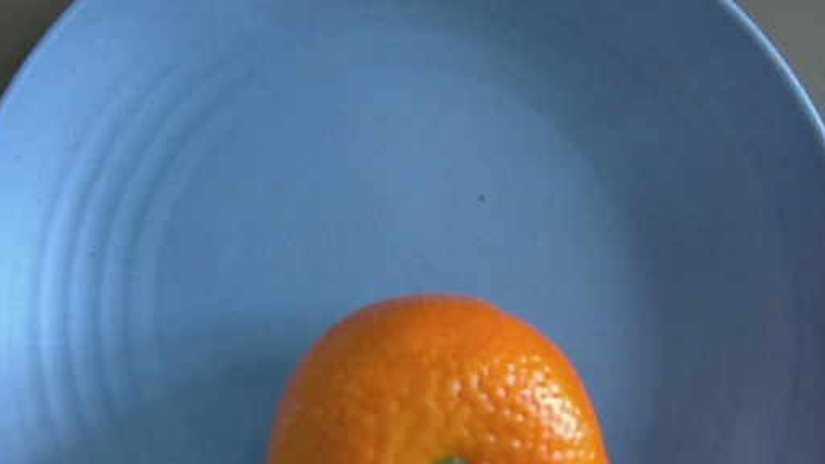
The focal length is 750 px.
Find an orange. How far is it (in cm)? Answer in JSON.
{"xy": [435, 422], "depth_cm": 12.5}
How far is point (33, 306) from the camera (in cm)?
19.6
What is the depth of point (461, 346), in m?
0.132
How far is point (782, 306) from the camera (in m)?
0.185
